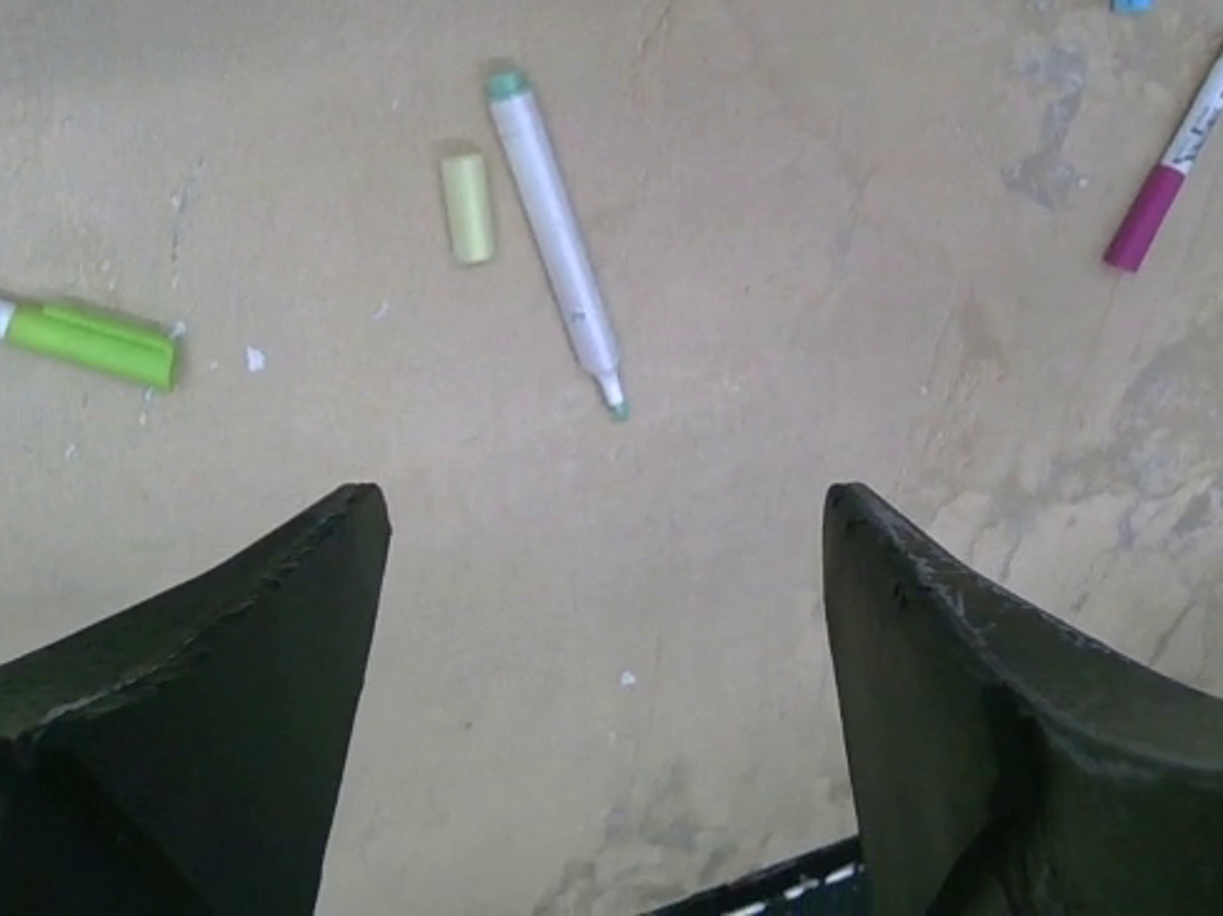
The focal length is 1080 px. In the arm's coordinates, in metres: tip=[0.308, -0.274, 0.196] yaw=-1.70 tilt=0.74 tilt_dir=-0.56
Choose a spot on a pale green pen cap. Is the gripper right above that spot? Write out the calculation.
Pale green pen cap: at (56, 329)
Going straight down, the gripper lands at: (415, 305)
Gap right in the picture ≈ -0.093 m
Gap up in the picture ≈ 0.000 m
Picture right, in the arm's axes = (cos(yaw), sin(yaw)) = (cos(-1.70), sin(-1.70)) = (-0.129, -0.992)
Picture up, in the arm's axes = (-sin(yaw), cos(yaw)) = (0.992, -0.129)
Move = gap right × picture right + gap up × picture up = -0.093 × (-0.129, -0.992) + 0.000 × (0.992, -0.129) = (0.012, 0.092) m
New position = tip + move = (0.308, -0.274) + (0.012, 0.092) = (0.320, -0.182) m
Distance to move = √(0.012² + 0.092²) = 0.093 m
Lined up (within 0.02 m)? 0.093 ≥ 0.02, so no
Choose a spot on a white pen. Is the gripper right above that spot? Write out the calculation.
White pen: at (521, 128)
Going straight down, the gripper lands at: (415, 305)
Gap right in the picture ≈ 0.030 m
Gap up in the picture ≈ 0.051 m
Picture right, in the arm's axes = (cos(yaw), sin(yaw)) = (cos(-1.70), sin(-1.70)) = (-0.129, -0.992)
Picture up, in the arm's axes = (-sin(yaw), cos(yaw)) = (0.992, -0.129)
Move = gap right × picture right + gap up × picture up = 0.030 × (-0.129, -0.992) + 0.051 × (0.992, -0.129) = (0.047, -0.036) m
New position = tip + move = (0.308, -0.274) + (0.047, -0.036) = (0.355, -0.310) m
Distance to move = √(0.047² + (-0.036)²) = 0.059 m
Lined up (within 0.02 m)? 0.059 ≥ 0.02, so no
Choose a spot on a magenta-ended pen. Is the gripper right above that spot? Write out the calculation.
Magenta-ended pen: at (1161, 188)
Going straight down, the gripper lands at: (415, 305)
Gap right in the picture ≈ 0.269 m
Gap up in the picture ≈ 0.031 m
Picture right, in the arm's axes = (cos(yaw), sin(yaw)) = (cos(-1.70), sin(-1.70)) = (-0.129, -0.992)
Picture up, in the arm's axes = (-sin(yaw), cos(yaw)) = (0.992, -0.129)
Move = gap right × picture right + gap up × picture up = 0.269 × (-0.129, -0.992) + 0.031 × (0.992, -0.129) = (-0.004, -0.271) m
New position = tip + move = (0.308, -0.274) + (-0.004, -0.271) = (0.304, -0.545) m
Distance to move = √((-0.004)² + (-0.271)²) = 0.271 m
Lined up (within 0.02 m)? 0.271 ≥ 0.02, so no
